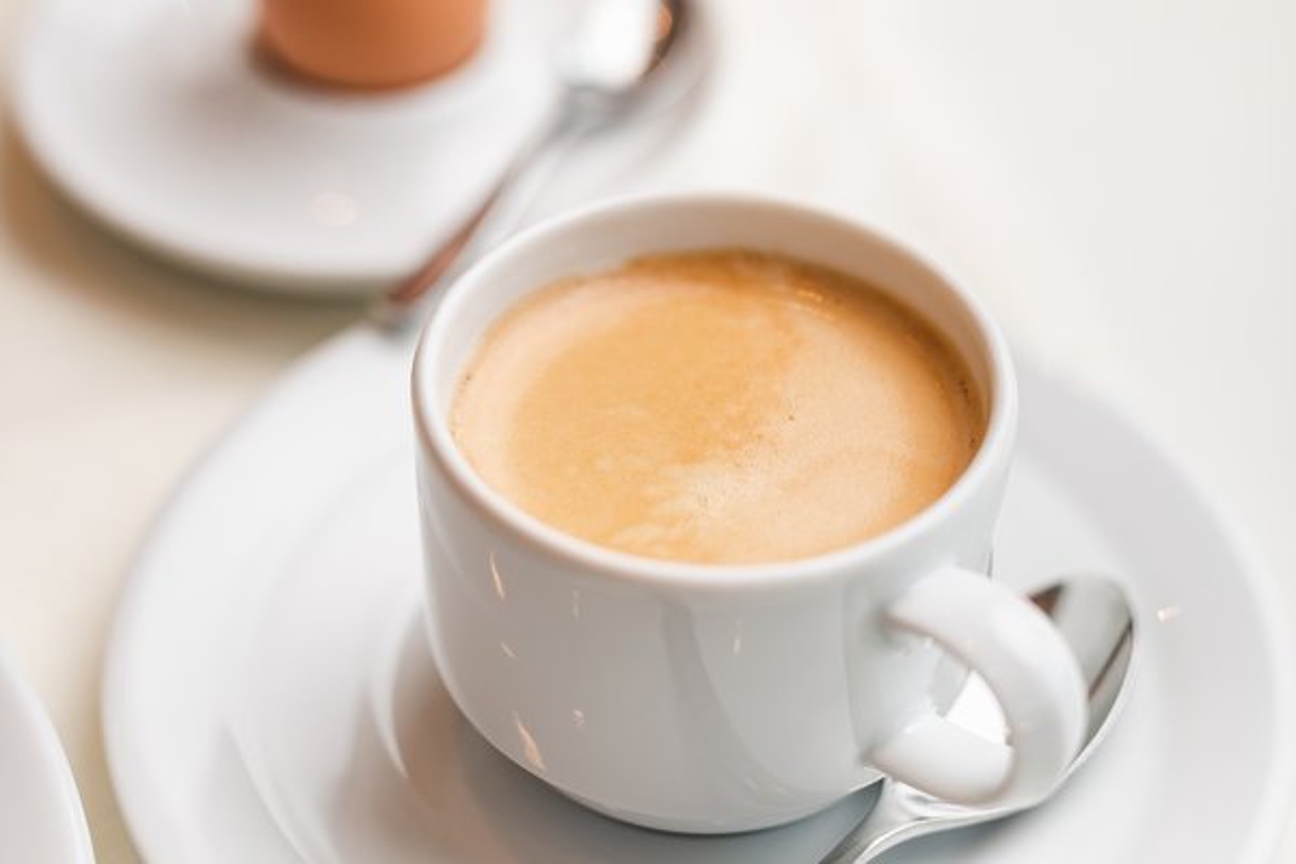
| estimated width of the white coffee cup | 8.5 centimeters |
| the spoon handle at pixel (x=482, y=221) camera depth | 49.9 centimeters |
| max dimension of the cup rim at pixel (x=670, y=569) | 7.9 centimeters |
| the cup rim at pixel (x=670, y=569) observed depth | 34.3 centimeters |
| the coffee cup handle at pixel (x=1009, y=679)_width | 2.9 centimeters |
